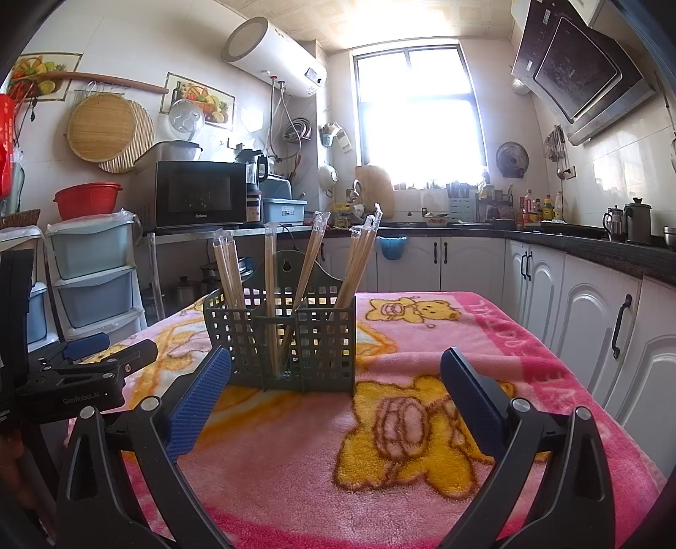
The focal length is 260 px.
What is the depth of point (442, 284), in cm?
149.2
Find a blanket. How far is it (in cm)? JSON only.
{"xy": [385, 466], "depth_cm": 17.0}
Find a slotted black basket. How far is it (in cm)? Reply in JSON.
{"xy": [320, 362], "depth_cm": 27.8}
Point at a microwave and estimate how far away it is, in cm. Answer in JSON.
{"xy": [174, 195], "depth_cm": 79.1}
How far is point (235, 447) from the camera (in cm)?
19.1
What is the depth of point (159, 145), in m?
0.735
